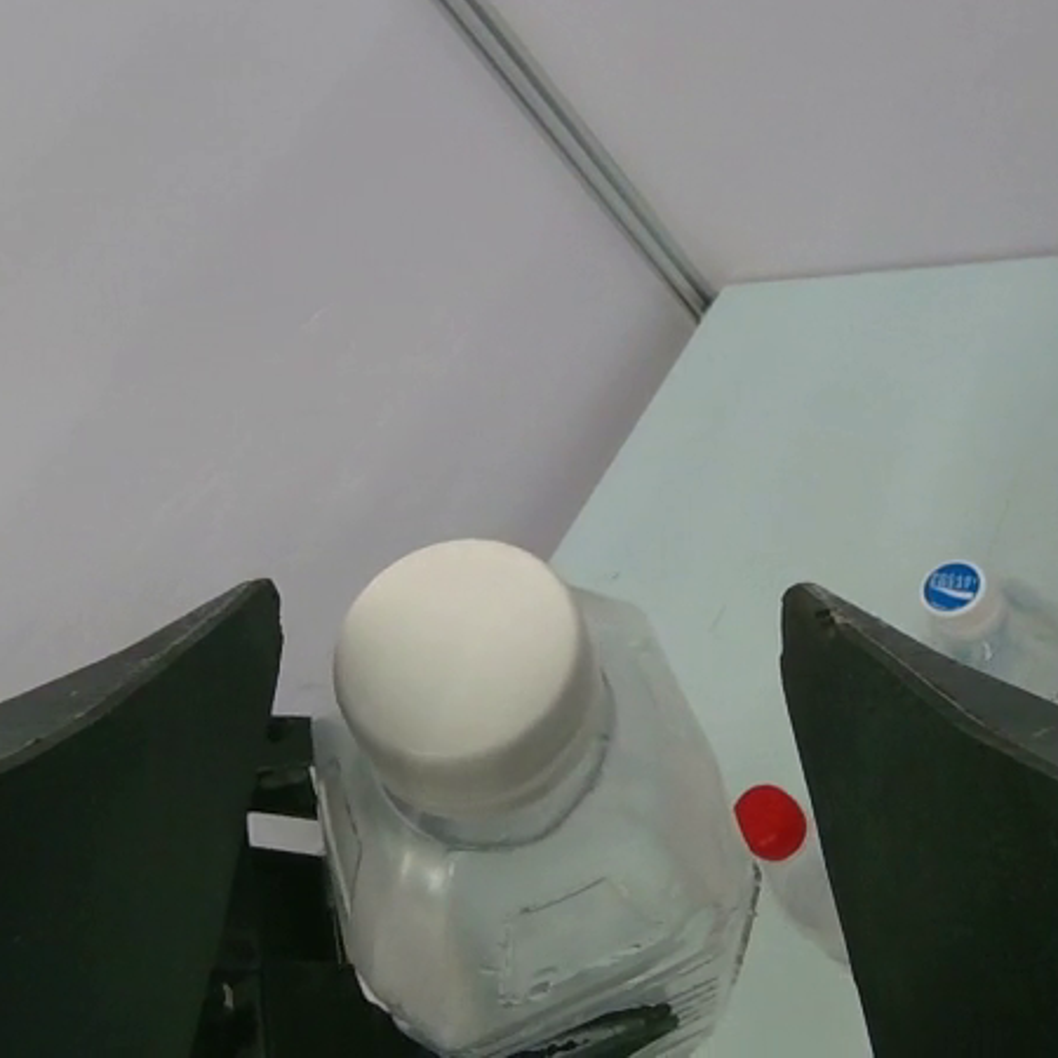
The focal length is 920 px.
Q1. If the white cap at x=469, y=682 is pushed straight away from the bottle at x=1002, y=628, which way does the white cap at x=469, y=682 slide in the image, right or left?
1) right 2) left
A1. 2

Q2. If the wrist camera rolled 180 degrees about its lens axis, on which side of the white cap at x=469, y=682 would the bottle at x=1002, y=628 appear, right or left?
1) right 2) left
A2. 2

